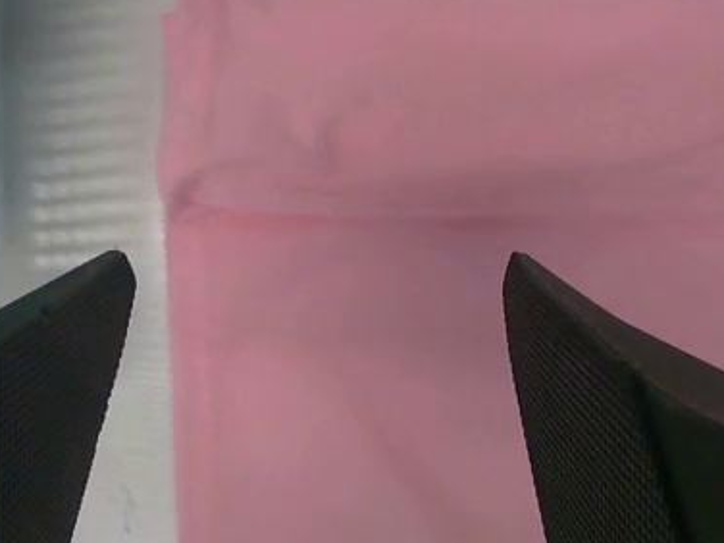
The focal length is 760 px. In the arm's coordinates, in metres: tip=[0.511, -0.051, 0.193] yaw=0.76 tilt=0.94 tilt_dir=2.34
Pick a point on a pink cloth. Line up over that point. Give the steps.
Pink cloth: at (713, 135)
Spot straight below the gripper: (336, 243)
Error right in the image: about 0.158 m
Error up in the image: about 0.047 m
Image right, in the arm's axes = (cos(yaw), sin(yaw)) = (cos(0.76), sin(0.76)) = (0.725, 0.689)
Image up, in the arm's axes = (-sin(yaw), cos(yaw)) = (-0.689, 0.725)
Move = error right * image right + error up * image up = 0.158 * (0.725, 0.689) + 0.047 * (-0.689, 0.725) = (0.082, 0.143) m
Goal = tip + move = (0.511, -0.051) + (0.082, 0.143) = (0.593, 0.092) m
Length of the move = sqrt(0.082^2 + 0.143^2) = 0.165 m
Lined up already (within 0.02 m)? 0.165 >= 0.02, so no
